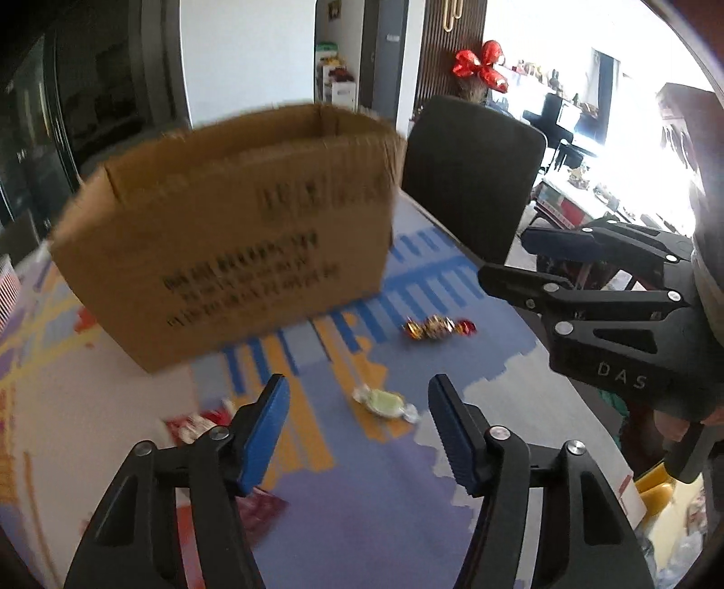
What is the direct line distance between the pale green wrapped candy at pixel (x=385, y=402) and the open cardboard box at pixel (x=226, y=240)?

Looks like 14.9 centimeters.

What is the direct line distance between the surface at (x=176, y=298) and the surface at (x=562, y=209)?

Looks like 204.7 centimeters.

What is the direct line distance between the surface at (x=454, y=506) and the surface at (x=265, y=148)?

Looks like 34.8 centimeters.

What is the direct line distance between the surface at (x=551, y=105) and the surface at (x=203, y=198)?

Looks like 393.0 centimeters.

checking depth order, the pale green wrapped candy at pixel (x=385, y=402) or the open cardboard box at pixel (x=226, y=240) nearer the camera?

The open cardboard box, it seems.

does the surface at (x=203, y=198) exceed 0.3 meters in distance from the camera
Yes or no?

no

